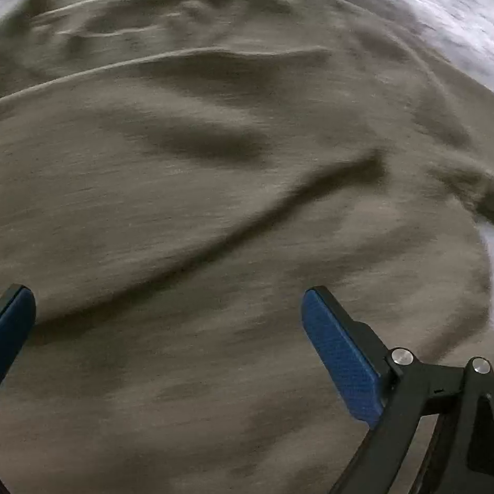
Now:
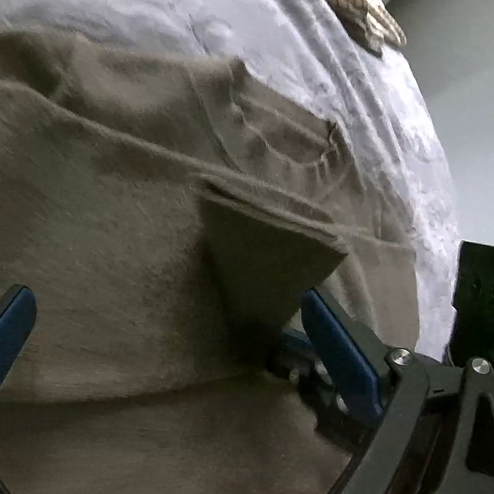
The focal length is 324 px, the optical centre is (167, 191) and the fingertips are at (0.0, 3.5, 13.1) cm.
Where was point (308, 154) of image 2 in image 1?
[163, 10]
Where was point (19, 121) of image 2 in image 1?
out of view
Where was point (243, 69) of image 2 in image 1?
out of view
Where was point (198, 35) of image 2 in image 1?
out of view
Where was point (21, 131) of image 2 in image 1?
out of view
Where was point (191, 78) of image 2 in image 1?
out of view
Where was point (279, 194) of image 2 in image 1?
[117, 68]
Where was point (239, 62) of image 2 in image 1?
out of view
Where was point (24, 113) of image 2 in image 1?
out of view
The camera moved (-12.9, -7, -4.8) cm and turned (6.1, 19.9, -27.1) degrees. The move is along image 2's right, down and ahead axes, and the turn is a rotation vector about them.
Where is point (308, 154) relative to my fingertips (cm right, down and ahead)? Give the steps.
In image 1: (163, 10)
Lens distortion: noticeable, but triangulation still works here
Without the rotation = (163, 10) rotated by (-6.1, -19.9, 27.1) degrees = (128, 40)
Disparity in x = 128 − 308 = -180 px
Pixels from centre = 128 − 167 = -39 px
Depth = (focal length × move right − pixels from centre × move ahead) / disparity = (324 × (-12.9) − (-39) × (-4.8)) / (-180) = (-4179.6 − 187.2) / (-180) = -4366.8 / (-180) = 24.3 cm
Right of the camera ≈ 11.4 cm
Down from the camera ≈ -3.0 cm
Offset = (right, down, depth) − fingertips = (11.4, -3.0, 24.3) − (0.0, 3.5, 13.1) = (11.4, -6.5, 11.2) cm
If I closed now, would that point be between the fingertips? no
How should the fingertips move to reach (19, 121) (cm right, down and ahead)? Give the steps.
In image 1: out of view, so can't triangulate
Estimated depth ≈ 12.9 cm
Right of the camera ≈ -6.5 cm
Down from the camera ≈ -3.1 cm
Offset = (right, down, depth) − fingertips = (-6.5, -3.1, 12.9) − (0.0, 3.5, 13.1) = (-6.5, -6.6, -0.2) cm
If I closed now, would that point be between the fingertips? no
